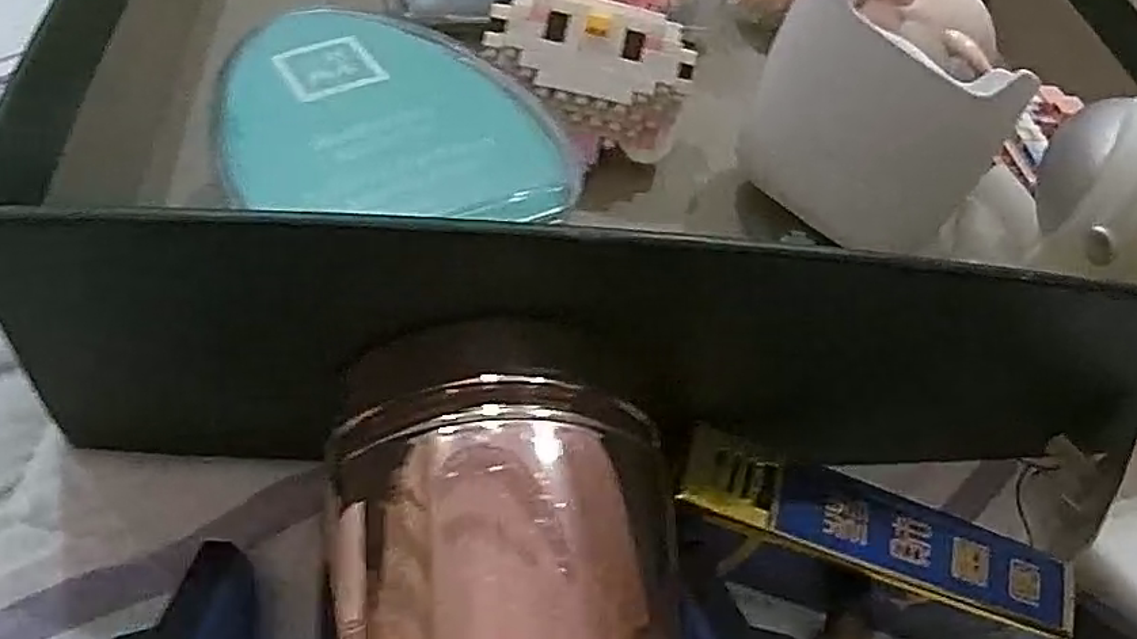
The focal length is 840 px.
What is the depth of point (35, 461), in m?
0.12
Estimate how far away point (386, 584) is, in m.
0.09
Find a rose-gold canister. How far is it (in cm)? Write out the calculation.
Position in the image: (498, 494)
Edges: (327, 541), (672, 541)
Span in the image = 672 - 327 = 345 px
True span ≈ 4.1 cm
Depth = focal length × true span / span in the image = 840 × 4.1 / 345 = 10.0 cm
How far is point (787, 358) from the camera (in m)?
0.11
